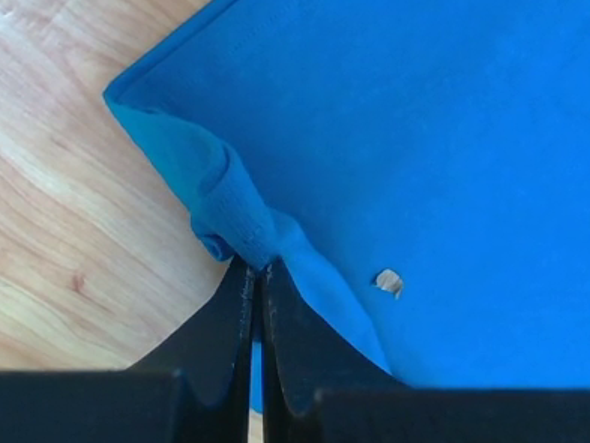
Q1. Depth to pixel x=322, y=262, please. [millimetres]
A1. Around 268 millimetres.

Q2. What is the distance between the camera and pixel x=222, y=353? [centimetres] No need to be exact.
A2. Approximately 9 centimetres.

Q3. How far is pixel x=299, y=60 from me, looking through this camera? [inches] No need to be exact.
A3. Around 9 inches.

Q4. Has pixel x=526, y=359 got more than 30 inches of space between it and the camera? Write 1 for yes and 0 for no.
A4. 0

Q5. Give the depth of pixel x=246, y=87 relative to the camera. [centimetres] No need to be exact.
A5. Close to 23 centimetres.

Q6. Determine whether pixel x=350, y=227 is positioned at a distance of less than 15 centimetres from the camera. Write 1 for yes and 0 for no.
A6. 0

